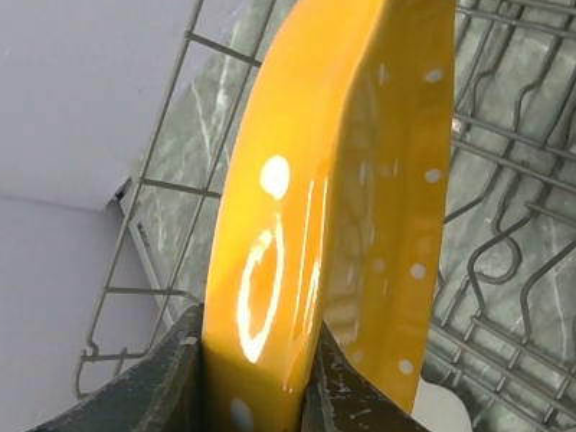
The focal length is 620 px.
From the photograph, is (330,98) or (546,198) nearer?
(330,98)

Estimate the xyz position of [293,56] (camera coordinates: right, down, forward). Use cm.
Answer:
(0.1, -3.0, 11.9)

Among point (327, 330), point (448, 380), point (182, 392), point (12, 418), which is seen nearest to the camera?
point (182, 392)

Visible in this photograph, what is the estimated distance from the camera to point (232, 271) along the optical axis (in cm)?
10.8

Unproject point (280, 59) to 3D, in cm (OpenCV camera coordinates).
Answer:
(-0.2, -3.0, 12.1)

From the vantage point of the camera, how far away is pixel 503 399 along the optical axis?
325 mm

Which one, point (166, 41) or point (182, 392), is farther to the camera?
point (166, 41)

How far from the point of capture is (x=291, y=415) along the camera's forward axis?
10.2 centimetres

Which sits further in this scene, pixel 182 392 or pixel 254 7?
pixel 254 7

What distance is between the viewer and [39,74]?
1.605 ft

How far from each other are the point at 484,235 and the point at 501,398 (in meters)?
0.090

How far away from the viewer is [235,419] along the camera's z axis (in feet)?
0.353

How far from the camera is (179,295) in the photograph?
0.518m

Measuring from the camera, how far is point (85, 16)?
0.467 metres

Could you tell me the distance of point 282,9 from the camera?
48.2 centimetres

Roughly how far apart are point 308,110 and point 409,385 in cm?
14.4

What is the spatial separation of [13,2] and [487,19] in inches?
12.38

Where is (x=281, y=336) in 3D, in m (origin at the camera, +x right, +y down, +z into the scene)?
(-0.001, 0.020, 0.102)

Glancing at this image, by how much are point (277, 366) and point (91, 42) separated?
44.2 centimetres

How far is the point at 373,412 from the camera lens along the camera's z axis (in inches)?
3.35

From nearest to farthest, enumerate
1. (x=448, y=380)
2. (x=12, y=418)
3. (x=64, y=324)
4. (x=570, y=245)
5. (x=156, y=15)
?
(x=570, y=245) → (x=448, y=380) → (x=12, y=418) → (x=156, y=15) → (x=64, y=324)

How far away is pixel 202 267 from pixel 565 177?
0.292m

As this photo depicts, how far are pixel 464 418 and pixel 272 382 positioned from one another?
0.841 feet
